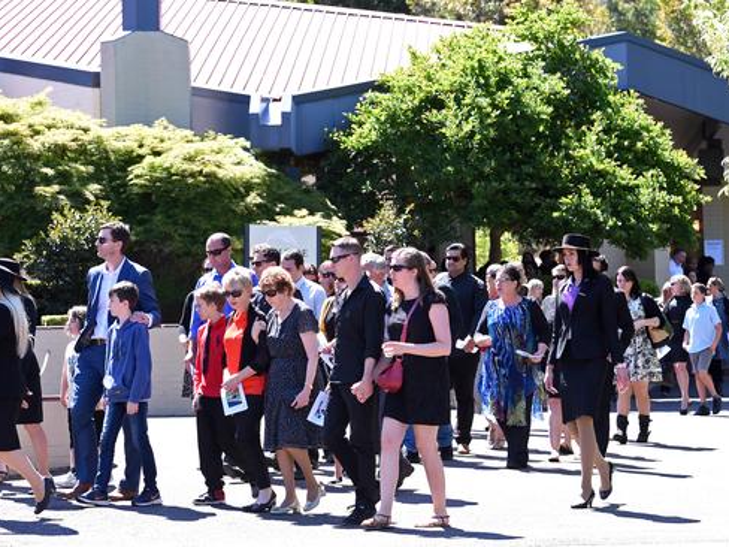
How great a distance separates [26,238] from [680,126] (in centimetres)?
1384

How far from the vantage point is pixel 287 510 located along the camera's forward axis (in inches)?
496

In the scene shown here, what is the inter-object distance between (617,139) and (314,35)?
982 cm

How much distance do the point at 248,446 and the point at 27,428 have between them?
2.31 m

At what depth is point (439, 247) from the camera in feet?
99.1

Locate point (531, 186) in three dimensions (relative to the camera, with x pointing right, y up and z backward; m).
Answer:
(2.65, 1.39, -28.19)

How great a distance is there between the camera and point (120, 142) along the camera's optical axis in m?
27.8

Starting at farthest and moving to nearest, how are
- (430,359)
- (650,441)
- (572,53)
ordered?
(572,53), (650,441), (430,359)

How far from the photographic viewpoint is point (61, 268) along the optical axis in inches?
1009

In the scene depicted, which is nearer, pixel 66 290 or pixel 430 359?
pixel 430 359

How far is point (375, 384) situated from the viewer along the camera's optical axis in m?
11.7

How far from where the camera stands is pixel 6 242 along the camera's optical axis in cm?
2636

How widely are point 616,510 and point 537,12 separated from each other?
62.9 feet

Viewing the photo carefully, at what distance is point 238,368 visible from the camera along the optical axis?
12.6 m

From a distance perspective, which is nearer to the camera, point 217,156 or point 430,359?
point 430,359

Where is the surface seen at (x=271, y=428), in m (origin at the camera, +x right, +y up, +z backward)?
(-0.65, -1.08, -12.41)

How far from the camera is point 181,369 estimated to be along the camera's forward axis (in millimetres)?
23287

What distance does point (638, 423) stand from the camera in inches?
752

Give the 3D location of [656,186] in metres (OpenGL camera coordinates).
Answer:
(4.72, 1.41, -28.53)

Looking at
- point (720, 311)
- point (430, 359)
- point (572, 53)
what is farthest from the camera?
point (572, 53)

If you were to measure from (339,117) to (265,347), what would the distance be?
1858cm

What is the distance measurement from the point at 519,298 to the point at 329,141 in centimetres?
1503

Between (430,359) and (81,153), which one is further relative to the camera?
(81,153)
